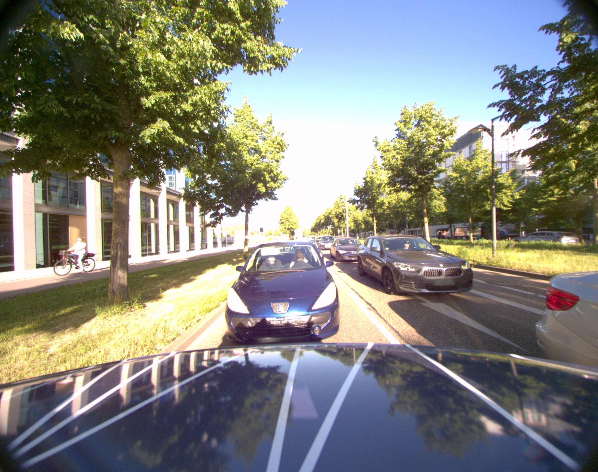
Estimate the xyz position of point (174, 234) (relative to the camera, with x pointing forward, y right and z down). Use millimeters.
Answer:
(29780, -17849, -619)

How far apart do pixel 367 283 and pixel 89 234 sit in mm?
18710

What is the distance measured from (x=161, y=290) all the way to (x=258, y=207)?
9.76 metres

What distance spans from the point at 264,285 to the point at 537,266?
9.63m

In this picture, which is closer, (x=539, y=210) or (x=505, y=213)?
(x=539, y=210)

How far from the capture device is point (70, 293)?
6.84 meters

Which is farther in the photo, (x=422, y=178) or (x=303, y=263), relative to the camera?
(x=422, y=178)

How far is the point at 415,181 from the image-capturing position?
45.6 feet

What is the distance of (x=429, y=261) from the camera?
5.09 m

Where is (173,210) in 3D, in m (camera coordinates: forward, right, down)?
(29.68, -17.93, -3.94)

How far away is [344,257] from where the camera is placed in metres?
11.6

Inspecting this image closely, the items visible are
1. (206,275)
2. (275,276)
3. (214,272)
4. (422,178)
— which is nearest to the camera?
(275,276)

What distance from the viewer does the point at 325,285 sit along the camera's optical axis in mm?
3399

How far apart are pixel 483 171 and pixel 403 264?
26875 millimetres

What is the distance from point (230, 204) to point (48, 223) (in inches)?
490

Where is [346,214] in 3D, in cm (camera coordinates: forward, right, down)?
(4241, 942, -488)

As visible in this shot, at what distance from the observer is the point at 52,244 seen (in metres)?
13.9

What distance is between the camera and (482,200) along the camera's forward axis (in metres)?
22.3

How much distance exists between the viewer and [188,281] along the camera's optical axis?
822cm

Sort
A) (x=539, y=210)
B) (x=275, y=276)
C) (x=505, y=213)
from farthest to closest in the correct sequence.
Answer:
(x=505, y=213), (x=539, y=210), (x=275, y=276)

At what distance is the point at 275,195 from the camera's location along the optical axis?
16038 mm

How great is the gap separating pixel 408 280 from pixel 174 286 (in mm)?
7449

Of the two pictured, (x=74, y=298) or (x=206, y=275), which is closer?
(x=74, y=298)
